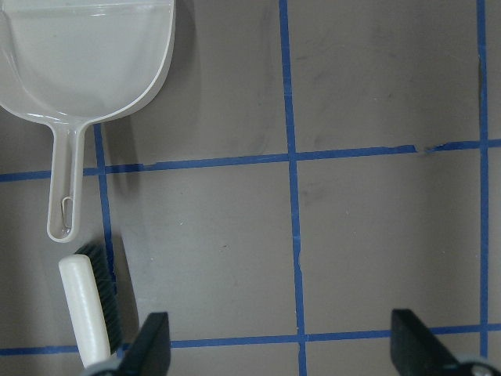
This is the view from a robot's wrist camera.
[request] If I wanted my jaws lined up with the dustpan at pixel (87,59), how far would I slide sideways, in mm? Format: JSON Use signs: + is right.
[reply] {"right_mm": -218}
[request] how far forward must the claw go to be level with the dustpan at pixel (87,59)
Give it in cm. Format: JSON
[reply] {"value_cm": 30.8}
